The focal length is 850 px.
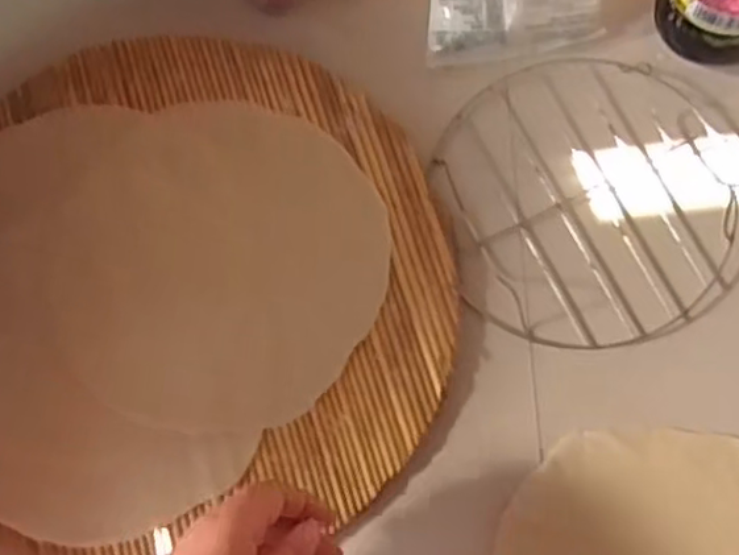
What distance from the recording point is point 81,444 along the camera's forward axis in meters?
0.51

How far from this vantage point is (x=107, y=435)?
507 millimetres

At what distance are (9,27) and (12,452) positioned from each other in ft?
1.00

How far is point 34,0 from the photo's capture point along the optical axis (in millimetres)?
609

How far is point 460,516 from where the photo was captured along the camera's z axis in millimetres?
490

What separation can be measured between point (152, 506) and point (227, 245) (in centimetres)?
16.3

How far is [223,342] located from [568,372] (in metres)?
0.21

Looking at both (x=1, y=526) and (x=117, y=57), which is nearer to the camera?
(x=1, y=526)

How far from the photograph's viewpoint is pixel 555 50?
1.836 ft

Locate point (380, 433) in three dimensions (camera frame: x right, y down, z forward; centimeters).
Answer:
(0.6, 9.1, 50.2)

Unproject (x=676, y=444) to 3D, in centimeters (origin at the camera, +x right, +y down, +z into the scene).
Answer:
(17.7, 9.7, 49.6)

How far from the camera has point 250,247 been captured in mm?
534

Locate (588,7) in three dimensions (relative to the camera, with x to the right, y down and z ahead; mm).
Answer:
(140, -173, 545)

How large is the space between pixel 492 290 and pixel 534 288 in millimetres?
26

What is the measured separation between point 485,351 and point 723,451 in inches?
5.77

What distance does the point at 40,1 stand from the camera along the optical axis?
0.61m

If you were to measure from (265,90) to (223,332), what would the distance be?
163 mm

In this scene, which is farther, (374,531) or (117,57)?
(117,57)

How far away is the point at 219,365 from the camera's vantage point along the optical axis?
0.52 meters

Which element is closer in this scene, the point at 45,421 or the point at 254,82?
the point at 45,421

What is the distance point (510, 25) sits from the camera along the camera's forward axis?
54.8cm
